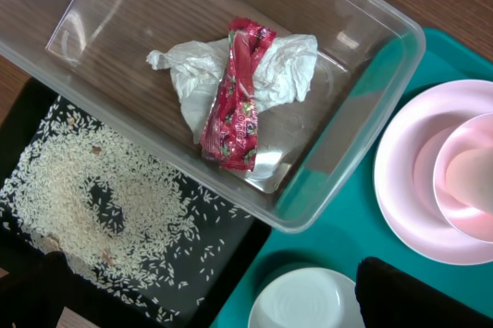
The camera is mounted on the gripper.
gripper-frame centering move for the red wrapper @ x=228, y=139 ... Right: 0.01 m, down: 0.03 m
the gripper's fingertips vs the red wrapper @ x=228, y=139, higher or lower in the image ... Lower
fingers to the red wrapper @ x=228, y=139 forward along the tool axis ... 0.18 m
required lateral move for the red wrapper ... Right
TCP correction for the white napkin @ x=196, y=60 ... Left: 0.02 m, up: 0.04 m
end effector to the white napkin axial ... 0.20 m
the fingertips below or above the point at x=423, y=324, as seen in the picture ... Above
